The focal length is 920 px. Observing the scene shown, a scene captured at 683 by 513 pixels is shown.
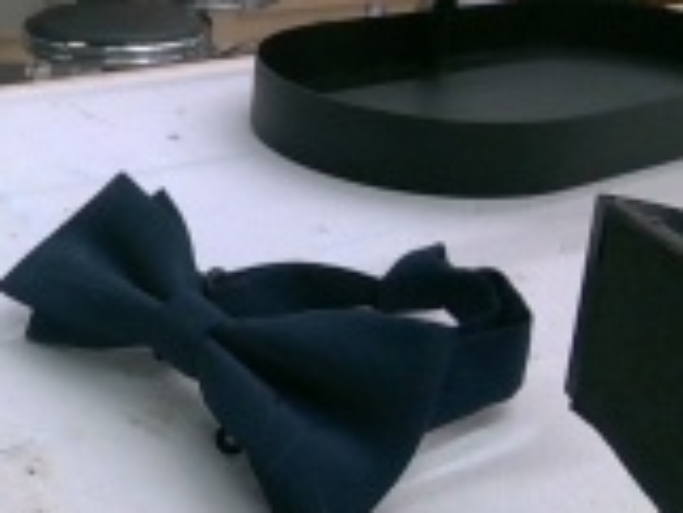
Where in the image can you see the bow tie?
[273,341]

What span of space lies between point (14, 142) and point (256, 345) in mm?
209

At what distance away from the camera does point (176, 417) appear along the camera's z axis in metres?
0.22

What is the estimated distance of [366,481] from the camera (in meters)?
0.18

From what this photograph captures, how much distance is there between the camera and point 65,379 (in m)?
0.23

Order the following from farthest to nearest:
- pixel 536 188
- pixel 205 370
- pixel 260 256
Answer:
pixel 536 188, pixel 260 256, pixel 205 370

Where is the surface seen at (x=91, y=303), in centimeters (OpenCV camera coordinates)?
(-6.3, 1.2, 22.6)

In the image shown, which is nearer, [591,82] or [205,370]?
[205,370]

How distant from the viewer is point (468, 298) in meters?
0.25

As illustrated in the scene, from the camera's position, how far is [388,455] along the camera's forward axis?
0.613 ft

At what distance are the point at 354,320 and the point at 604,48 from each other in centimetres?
42.6

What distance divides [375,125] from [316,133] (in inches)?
1.01

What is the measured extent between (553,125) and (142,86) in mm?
199

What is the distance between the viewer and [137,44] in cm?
139.3

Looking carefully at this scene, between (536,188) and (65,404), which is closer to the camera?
(65,404)

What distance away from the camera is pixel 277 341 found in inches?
8.02

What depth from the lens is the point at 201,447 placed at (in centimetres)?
21.0

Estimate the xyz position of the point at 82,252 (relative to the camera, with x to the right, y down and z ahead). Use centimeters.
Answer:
(-6.9, -0.1, 23.8)
